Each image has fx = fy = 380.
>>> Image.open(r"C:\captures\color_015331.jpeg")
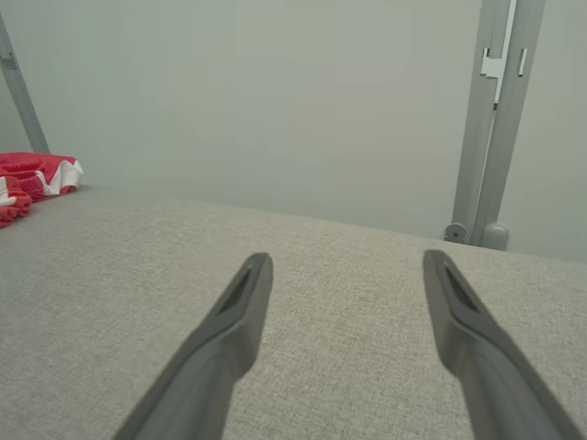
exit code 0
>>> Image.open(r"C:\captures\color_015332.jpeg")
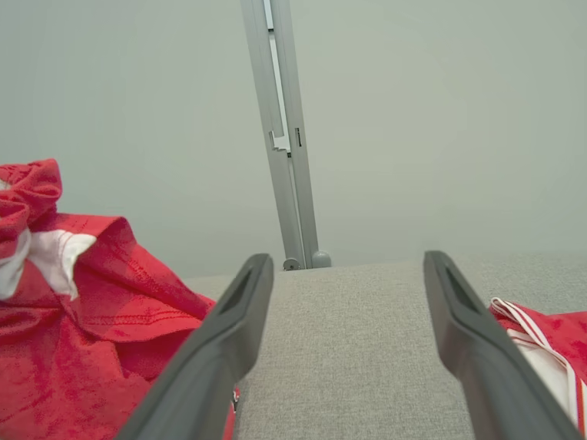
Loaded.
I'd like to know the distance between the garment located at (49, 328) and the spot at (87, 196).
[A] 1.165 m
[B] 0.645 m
[B]
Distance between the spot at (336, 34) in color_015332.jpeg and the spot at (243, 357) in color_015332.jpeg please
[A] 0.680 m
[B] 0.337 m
[A]
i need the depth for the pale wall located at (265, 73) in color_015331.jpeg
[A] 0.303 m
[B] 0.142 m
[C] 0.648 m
[C]
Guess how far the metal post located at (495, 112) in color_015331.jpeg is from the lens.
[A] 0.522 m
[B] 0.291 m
[A]
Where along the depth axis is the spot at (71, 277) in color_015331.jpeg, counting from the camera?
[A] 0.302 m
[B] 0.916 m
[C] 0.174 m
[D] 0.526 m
[A]
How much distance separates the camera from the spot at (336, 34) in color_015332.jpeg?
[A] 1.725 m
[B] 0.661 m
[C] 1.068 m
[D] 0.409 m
[B]
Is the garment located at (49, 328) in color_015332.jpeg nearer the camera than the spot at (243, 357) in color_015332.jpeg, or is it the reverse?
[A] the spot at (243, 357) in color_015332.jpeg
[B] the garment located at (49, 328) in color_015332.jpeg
[A]
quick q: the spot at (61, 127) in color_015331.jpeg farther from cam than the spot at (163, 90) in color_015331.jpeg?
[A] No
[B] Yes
[B]
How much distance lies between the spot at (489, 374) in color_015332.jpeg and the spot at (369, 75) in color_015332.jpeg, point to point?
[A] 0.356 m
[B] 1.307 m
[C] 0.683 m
[C]
